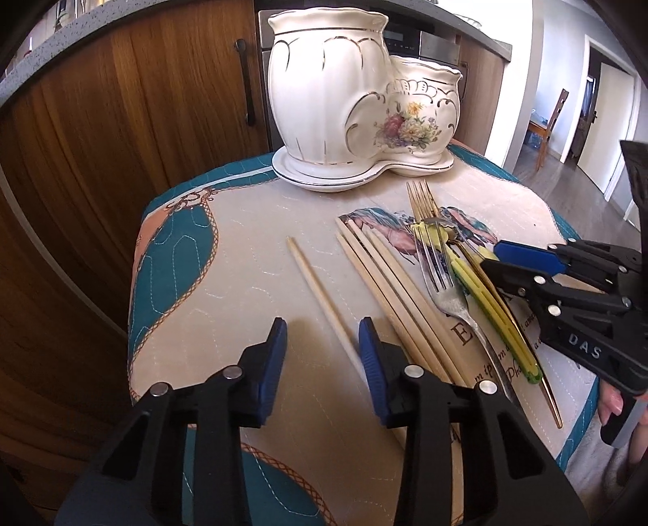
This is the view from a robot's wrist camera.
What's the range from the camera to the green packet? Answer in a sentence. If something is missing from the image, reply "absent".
absent
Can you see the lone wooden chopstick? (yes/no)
yes
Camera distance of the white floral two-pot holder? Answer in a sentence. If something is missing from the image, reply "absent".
The estimated depth of the white floral two-pot holder from the camera is 5.2in.
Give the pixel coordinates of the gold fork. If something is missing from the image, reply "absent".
x=421, y=202
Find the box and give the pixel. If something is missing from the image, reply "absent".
absent
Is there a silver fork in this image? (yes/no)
yes
